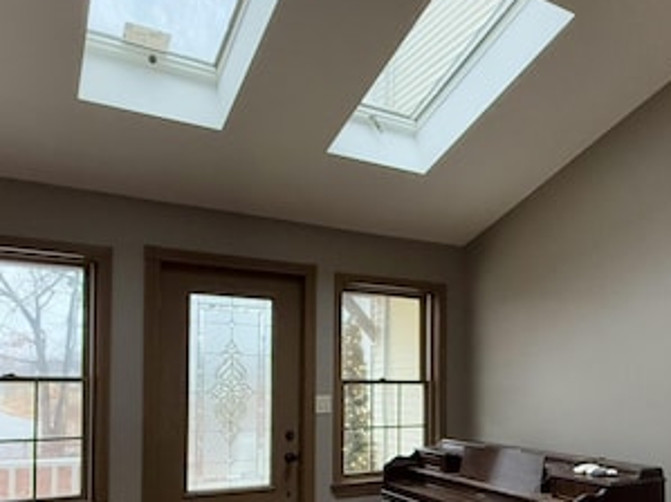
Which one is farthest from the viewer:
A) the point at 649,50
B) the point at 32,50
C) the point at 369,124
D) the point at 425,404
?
the point at 425,404

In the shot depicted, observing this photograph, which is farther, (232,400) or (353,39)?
(232,400)

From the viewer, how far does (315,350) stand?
3.77m

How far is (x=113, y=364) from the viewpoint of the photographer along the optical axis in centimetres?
314

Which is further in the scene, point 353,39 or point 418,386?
point 418,386

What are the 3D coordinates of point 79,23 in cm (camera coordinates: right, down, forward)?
(-98, -83, 242)

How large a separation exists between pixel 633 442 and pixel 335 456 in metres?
1.78

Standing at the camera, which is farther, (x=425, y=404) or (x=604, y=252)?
(x=425, y=404)

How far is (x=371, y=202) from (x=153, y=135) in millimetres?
1417

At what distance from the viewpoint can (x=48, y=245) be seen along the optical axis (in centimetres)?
312

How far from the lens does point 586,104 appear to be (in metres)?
3.27

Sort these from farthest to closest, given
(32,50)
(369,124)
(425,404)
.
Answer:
(425,404), (369,124), (32,50)

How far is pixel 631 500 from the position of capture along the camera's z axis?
8.07 feet

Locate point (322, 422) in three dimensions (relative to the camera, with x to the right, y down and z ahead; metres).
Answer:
(-0.09, 1.15, 3.70)

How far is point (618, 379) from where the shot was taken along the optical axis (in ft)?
10.6

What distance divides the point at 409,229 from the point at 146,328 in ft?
6.35

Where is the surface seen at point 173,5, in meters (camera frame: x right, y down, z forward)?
(-0.71, -1.03, 2.82)

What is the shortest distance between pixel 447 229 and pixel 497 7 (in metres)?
1.58

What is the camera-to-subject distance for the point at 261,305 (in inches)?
148

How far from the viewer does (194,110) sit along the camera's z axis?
119 inches

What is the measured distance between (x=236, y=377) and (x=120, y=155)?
143cm

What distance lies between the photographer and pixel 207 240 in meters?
3.58

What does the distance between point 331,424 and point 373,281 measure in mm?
1044
